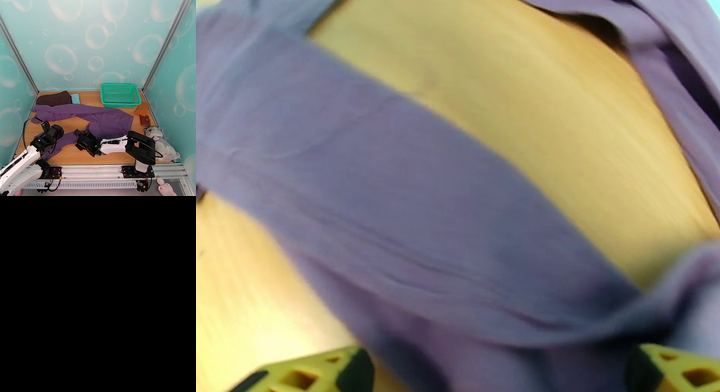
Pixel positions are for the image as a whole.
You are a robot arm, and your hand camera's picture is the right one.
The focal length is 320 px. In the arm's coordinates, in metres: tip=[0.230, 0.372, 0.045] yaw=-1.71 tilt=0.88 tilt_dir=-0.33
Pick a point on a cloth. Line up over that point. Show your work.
Cloth: pixel (417, 228)
Where the gripper would land: (492, 361)
Gap right in the picture ≈ -0.031 m
Gap up in the picture ≈ 0.053 m
Picture right, in the arm's axes = (cos(yaw), sin(yaw)) = (cos(-1.71), sin(-1.71)) = (-0.139, -0.990)
Picture up, in the arm's axes = (-sin(yaw), cos(yaw)) = (0.990, -0.139)
Move = gap right × picture right + gap up × picture up = -0.031 × (-0.139, -0.990) + 0.053 × (0.990, -0.139) = (0.057, 0.023) m
Goal = tip + move = (0.230, 0.372) + (0.057, 0.023) = (0.287, 0.395) m
Length of the move = √(0.057² + 0.023²) = 0.061 m
Lined up to begin with (within 0.02 m)? 0.061 ≥ 0.02, so no
